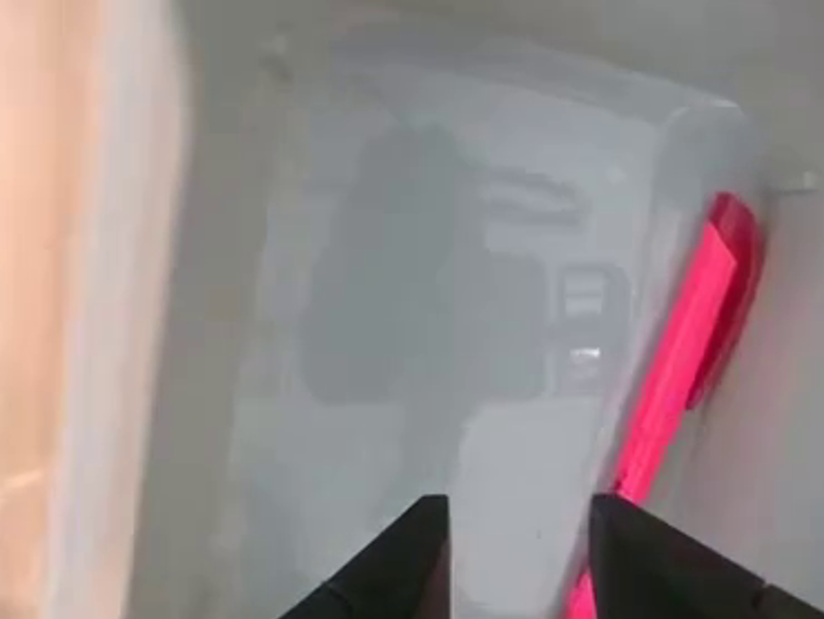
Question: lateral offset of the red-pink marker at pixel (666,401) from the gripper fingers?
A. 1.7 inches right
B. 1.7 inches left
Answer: A

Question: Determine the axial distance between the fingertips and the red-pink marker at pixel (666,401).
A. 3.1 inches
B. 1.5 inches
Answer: A

